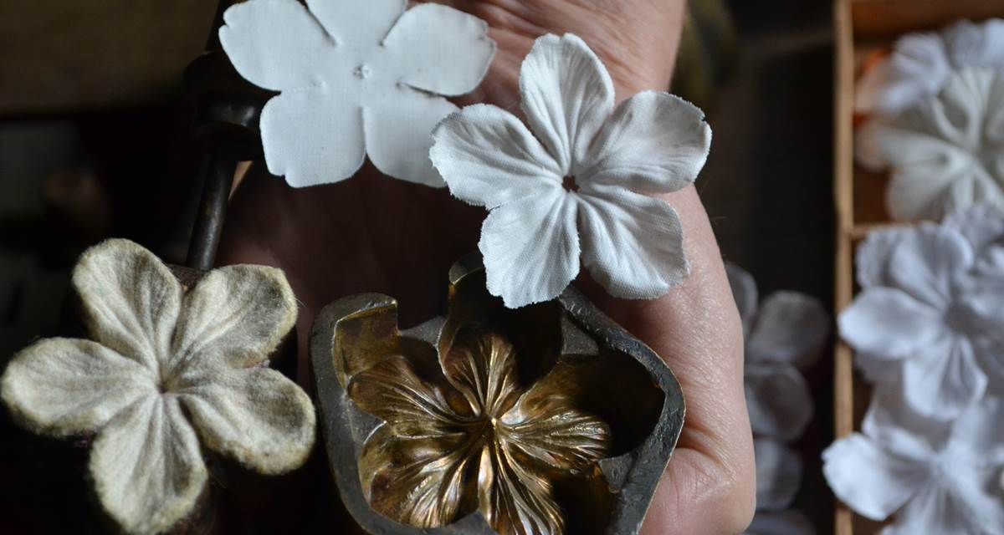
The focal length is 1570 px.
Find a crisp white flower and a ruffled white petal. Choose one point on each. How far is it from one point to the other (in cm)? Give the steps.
Crisp white flower: pixel (574, 179), depth ≈ 28.8 cm
Ruffled white petal: pixel (566, 98), depth ≈ 28.7 cm
Gap in the image plane ≈ 1.5 cm
Depth gap = 28.8 - 28.7 = 0.1 cm
Straight-line distance = √(gap in the image plane² + depth gap²) = √(1.5² + 0.1²) = 1.5 cm
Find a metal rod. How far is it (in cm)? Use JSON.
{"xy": [212, 209], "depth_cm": 28.7}
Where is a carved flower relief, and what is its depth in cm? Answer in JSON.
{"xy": [471, 440], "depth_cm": 26.7}
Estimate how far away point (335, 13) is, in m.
0.314
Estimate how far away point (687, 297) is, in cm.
31.4
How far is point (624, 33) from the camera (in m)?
0.359
